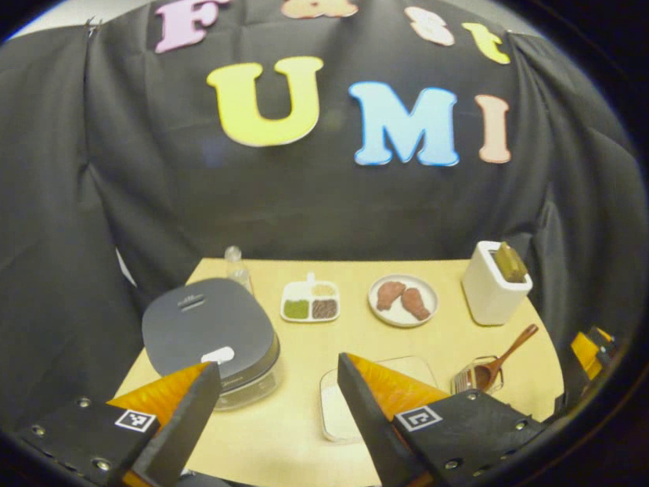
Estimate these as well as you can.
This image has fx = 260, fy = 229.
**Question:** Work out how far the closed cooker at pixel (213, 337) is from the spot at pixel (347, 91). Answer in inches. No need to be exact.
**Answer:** 32 in

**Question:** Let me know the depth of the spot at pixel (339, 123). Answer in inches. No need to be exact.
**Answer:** 27 in

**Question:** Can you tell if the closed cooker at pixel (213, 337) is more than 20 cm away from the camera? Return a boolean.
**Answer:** true

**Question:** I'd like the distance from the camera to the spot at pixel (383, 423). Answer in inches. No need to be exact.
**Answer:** 3 in

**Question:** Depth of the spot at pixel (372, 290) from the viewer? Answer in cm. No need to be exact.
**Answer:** 74 cm

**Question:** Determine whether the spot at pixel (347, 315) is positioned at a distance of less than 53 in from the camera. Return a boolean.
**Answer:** true

